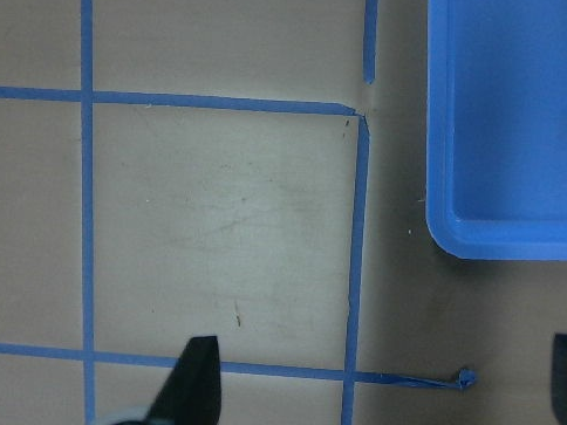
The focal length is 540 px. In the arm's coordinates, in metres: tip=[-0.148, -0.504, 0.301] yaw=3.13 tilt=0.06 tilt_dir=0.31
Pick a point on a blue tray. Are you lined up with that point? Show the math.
Blue tray: pixel (552, 6)
Spot straight below the gripper: (380, 168)
Gap right in the picture ≈ 0.140 m
Gap up in the picture ≈ 0.133 m
Picture right, in the arm's axes = (cos(yaw), sin(yaw)) = (cos(3.13), sin(3.13)) = (-1.000, 0.012)
Picture up, in the arm's axes = (-sin(yaw), cos(yaw)) = (-0.012, -1.000)
Move = gap right × picture right + gap up × picture up = 0.140 × (-1.000, 0.012) + 0.133 × (-0.012, -1.000) = (-0.142, -0.131) m
Target = tip + move = (-0.148, -0.504) + (-0.142, -0.131) = (-0.290, -0.635) m
Distance to move = √((-0.142)² + (-0.131)²) = 0.193 m
Lined up (within 0.02 m)? 0.193 ≥ 0.02, so no
